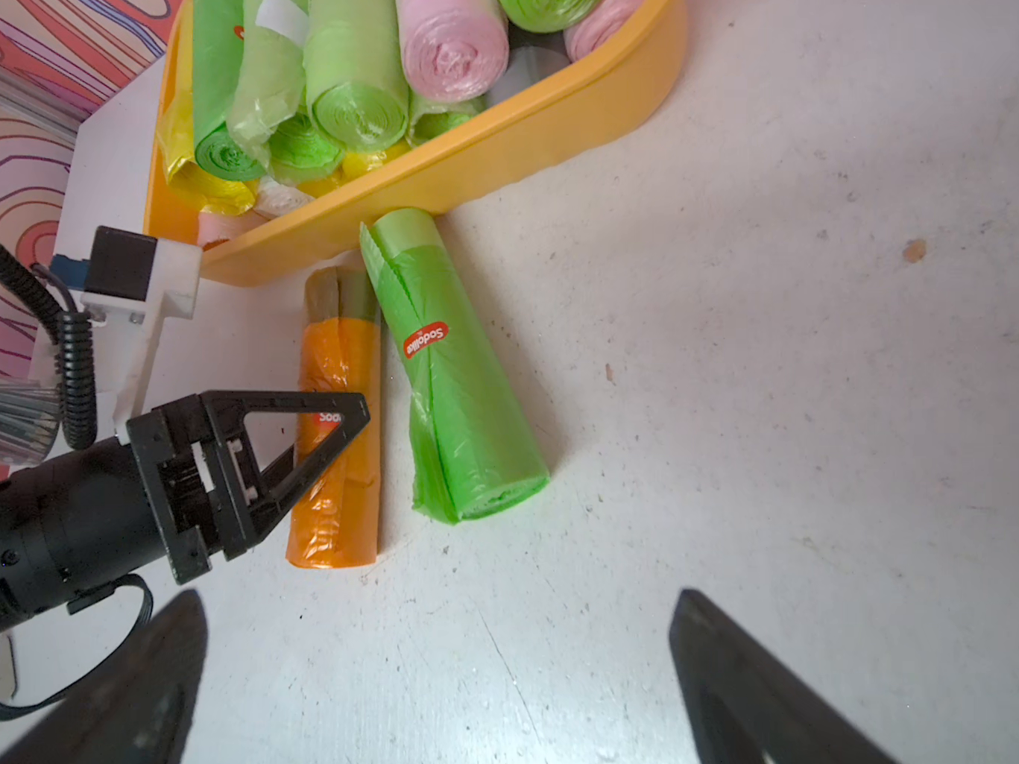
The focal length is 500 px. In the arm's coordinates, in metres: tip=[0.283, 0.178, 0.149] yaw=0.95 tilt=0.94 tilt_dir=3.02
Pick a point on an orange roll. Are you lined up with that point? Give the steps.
Orange roll: at (335, 517)
Where the gripper would land if lowered vertically: (625, 565)
Offset right in the picture ≈ -0.133 m
Offset up in the picture ≈ 0.016 m
Picture right, in the arm's axes = (cos(yaw), sin(yaw)) = (cos(0.95), sin(0.95)) = (0.582, 0.813)
Picture up, in the arm's axes = (-sin(yaw), cos(yaw)) = (-0.813, 0.582)
Move = offset right × picture right + offset up × picture up = -0.133 × (0.582, 0.813) + 0.016 × (-0.813, 0.582) = (-0.090, -0.099) m
New position = tip + move = (0.283, 0.178) + (-0.090, -0.099) = (0.193, 0.079) m
Length of the move = √((-0.090)² + (-0.099)²) = 0.134 m
Lined up (within 0.02 m)? 0.134 ≥ 0.02, so no
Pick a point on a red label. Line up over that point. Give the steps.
Red label: at (434, 331)
Where the gripper would land if lowered vertically: (625, 565)
Offset right in the picture ≈ -0.067 m
Offset up in the picture ≈ 0.094 m
Picture right, in the arm's axes = (cos(yaw), sin(yaw)) = (cos(0.95), sin(0.95)) = (0.582, 0.813)
Picture up, in the arm's axes = (-sin(yaw), cos(yaw)) = (-0.813, 0.582)
Move = offset right × picture right + offset up × picture up = -0.067 × (0.582, 0.813) + 0.094 × (-0.813, 0.582) = (-0.115, 0.000) m
New position = tip + move = (0.283, 0.178) + (-0.115, 0.000) = (0.168, 0.178) m
Length of the move = √((-0.115)² + 0.000²) = 0.115 m
Lined up to begin with (within 0.02 m)? 0.115 ≥ 0.02, so no
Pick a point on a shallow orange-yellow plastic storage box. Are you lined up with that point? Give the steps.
Shallow orange-yellow plastic storage box: at (603, 95)
Where the gripper would land if lowered vertically: (625, 565)
Offset right in the picture ≈ 0.024 m, after correcting for the viewing angle (in raw pixels, the point is left of the landing spot)
Offset up in the picture ≈ 0.164 m
Picture right, in the arm's axes = (cos(yaw), sin(yaw)) = (cos(0.95), sin(0.95)) = (0.582, 0.813)
Picture up, in the arm's axes = (-sin(yaw), cos(yaw)) = (-0.813, 0.582)
Move = offset right × picture right + offset up × picture up = 0.024 × (0.582, 0.813) + 0.164 × (-0.813, 0.582) = (-0.119, 0.115) m
New position = tip + move = (0.283, 0.178) + (-0.119, 0.115) = (0.164, 0.293) m
Length of the move = √((-0.119)² + 0.115²) = 0.165 m
Lined up (within 0.02 m)? 0.165 ≥ 0.02, so no
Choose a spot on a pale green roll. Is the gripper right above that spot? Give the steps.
Pale green roll: at (359, 92)
Where the gripper would land if lowered vertically: (625, 565)
Offset right in the picture ≈ -0.077 m
Offset up in the picture ≈ 0.190 m
Picture right, in the arm's axes = (cos(yaw), sin(yaw)) = (cos(0.95), sin(0.95)) = (0.582, 0.813)
Picture up, in the arm's axes = (-sin(yaw), cos(yaw)) = (-0.813, 0.582)
Move = offset right × picture right + offset up × picture up = -0.077 × (0.582, 0.813) + 0.190 × (-0.813, 0.582) = (-0.199, 0.048) m
New position = tip + move = (0.283, 0.178) + (-0.199, 0.048) = (0.084, 0.226) m
Length of the move = √((-0.199)² + 0.048²) = 0.205 m
Lined up (within 0.02 m)? 0.205 ≥ 0.02, so no
